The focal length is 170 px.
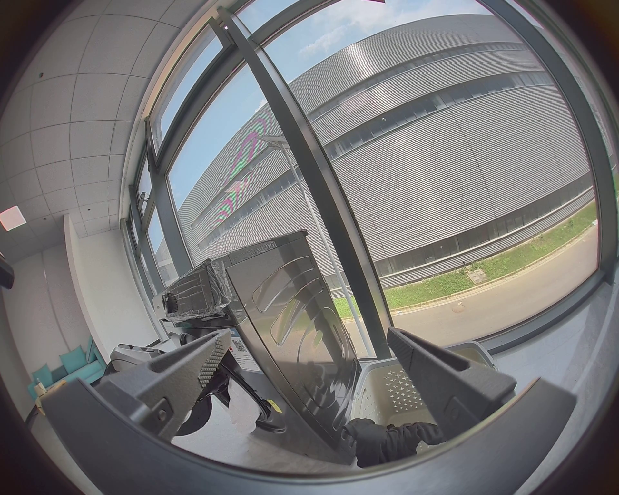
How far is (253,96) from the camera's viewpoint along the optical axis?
2.365 feet

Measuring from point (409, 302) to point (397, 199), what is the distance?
425mm

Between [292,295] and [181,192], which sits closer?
[292,295]

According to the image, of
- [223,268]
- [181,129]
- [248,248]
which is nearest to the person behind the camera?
[223,268]

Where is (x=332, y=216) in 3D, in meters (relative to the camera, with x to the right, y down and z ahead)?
(0.082, -0.105, 0.577)

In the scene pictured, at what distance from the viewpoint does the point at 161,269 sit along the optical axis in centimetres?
212.8

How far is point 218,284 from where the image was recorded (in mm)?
270

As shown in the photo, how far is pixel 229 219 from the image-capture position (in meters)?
0.995

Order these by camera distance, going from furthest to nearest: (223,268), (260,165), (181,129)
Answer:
(181,129) → (260,165) → (223,268)

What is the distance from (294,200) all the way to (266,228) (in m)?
0.214

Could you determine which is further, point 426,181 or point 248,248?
point 426,181

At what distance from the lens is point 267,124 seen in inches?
28.36

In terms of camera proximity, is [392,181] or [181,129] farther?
[181,129]

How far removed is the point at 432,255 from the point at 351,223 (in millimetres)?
339

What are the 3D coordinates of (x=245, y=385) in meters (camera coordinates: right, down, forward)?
(-0.168, 0.366, 0.350)

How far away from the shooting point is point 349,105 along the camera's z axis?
0.563 m

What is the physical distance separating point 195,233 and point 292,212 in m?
1.029

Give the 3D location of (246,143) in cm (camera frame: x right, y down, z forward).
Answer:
(-34.7, -57.6, 81.0)

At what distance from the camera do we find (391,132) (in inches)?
20.80

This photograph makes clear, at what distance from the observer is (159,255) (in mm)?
2041

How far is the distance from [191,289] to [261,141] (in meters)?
0.786

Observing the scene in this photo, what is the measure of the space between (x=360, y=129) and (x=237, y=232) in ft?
2.790

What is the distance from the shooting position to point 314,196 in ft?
1.916
